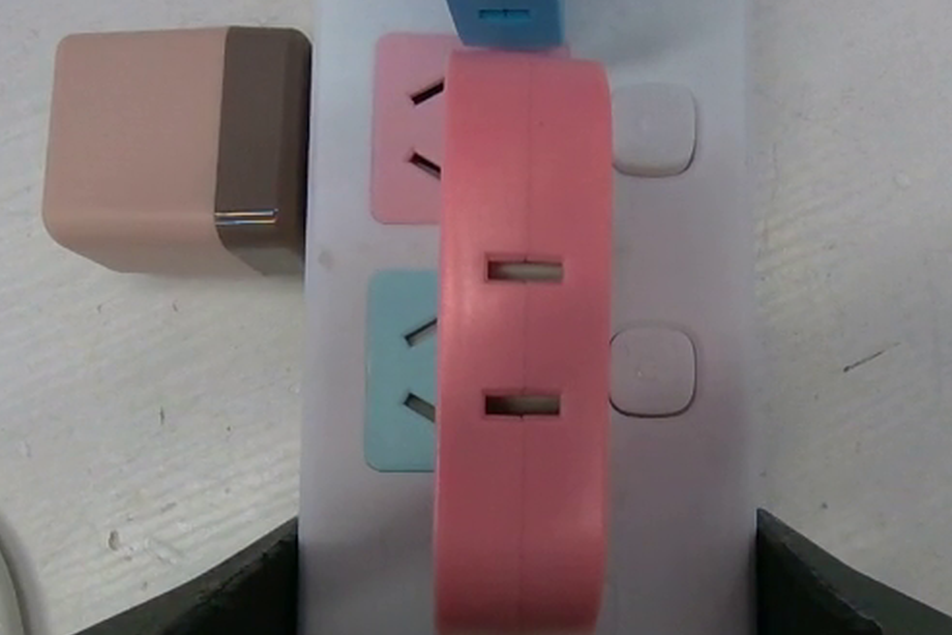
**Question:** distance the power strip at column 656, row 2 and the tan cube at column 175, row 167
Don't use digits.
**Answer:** four inches

